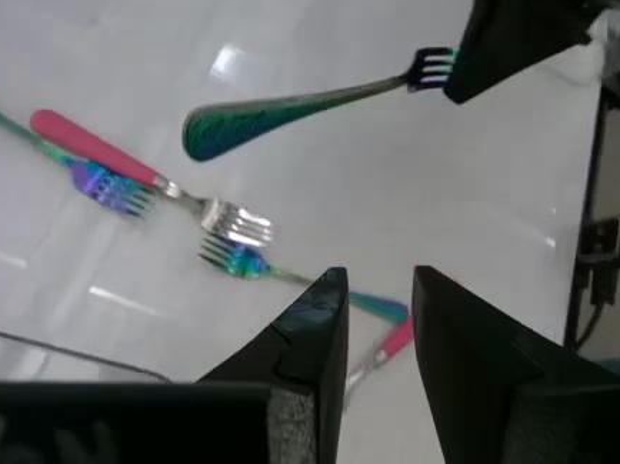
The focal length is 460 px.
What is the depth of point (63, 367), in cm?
29.7
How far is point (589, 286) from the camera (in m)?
0.457
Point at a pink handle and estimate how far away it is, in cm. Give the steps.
Pixel: (49, 123)
Edge pixels: (33, 115), (153, 182)
Apparent span = √((153 − 33)² + (182 − 115)²) = 137 px
True span ≈ 9.3 cm
Depth = focal length × true span ÷ apparent span = 460 × 9.3 ÷ 137 = 31.2 cm
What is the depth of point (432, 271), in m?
0.100
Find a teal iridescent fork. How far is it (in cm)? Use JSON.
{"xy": [227, 254], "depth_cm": 34.9}
